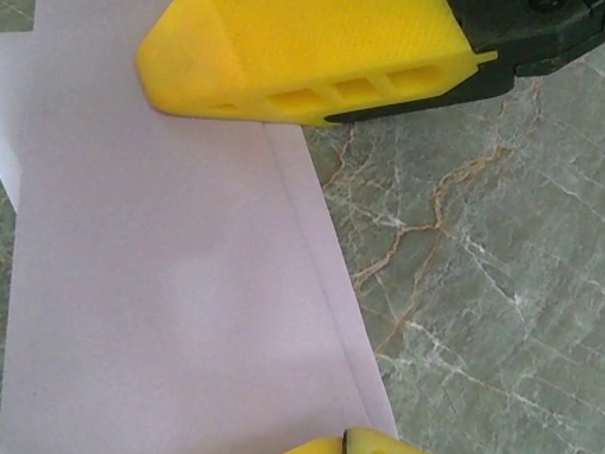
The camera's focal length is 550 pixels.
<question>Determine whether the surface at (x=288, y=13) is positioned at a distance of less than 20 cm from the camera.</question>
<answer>Yes</answer>
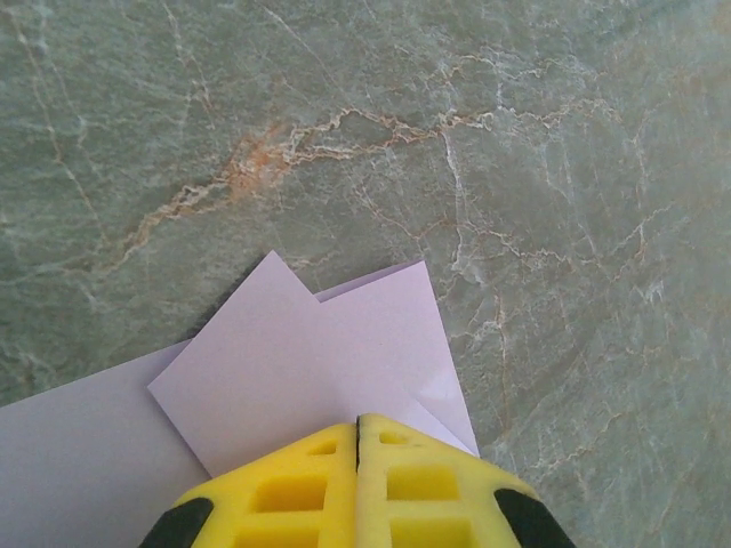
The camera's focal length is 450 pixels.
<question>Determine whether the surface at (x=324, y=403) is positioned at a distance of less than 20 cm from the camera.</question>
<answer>Yes</answer>
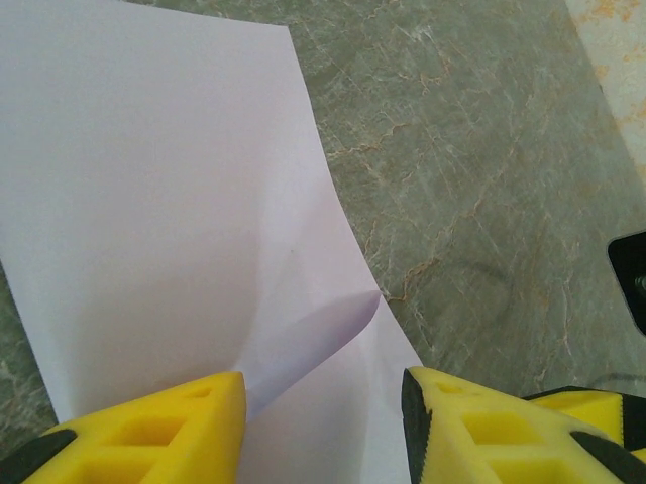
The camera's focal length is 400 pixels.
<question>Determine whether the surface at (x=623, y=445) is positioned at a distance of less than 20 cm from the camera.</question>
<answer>Yes</answer>
